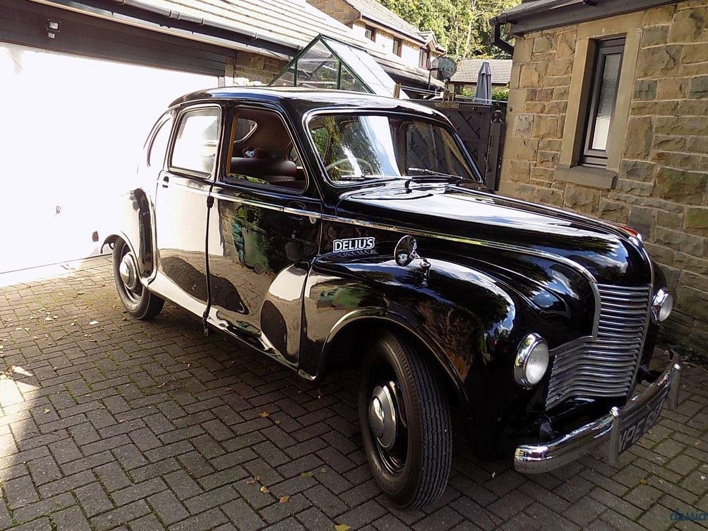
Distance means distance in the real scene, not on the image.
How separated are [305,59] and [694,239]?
6.06 m

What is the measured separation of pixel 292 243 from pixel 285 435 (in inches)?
47.9

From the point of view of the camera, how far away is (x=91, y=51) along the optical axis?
6.80m

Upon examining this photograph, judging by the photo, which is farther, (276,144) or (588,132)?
(588,132)

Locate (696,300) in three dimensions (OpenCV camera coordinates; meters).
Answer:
(3.17, 0.32, 4.86)

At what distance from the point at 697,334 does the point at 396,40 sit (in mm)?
34545

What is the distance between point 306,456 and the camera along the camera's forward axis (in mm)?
3166

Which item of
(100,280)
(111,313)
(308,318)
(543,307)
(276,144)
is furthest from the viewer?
(100,280)

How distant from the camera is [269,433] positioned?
340 cm

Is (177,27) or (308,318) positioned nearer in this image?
(308,318)

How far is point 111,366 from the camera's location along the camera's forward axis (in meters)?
4.28

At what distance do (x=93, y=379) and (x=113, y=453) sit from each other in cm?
109

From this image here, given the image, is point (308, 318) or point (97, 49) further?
point (97, 49)

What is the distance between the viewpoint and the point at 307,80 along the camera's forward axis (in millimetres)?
8459

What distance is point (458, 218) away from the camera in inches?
115

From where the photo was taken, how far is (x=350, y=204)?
3113mm

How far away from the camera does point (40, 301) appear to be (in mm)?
5662

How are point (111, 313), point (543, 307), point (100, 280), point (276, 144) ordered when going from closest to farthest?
point (543, 307) < point (276, 144) < point (111, 313) < point (100, 280)

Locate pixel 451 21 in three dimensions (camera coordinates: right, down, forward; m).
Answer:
(10.42, -26.03, 56.60)

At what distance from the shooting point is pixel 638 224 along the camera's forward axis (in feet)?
17.5

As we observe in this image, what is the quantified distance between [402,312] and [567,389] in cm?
88

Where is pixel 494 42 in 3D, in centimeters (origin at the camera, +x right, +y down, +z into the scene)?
(204, -323, 768)

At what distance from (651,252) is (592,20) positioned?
103 inches
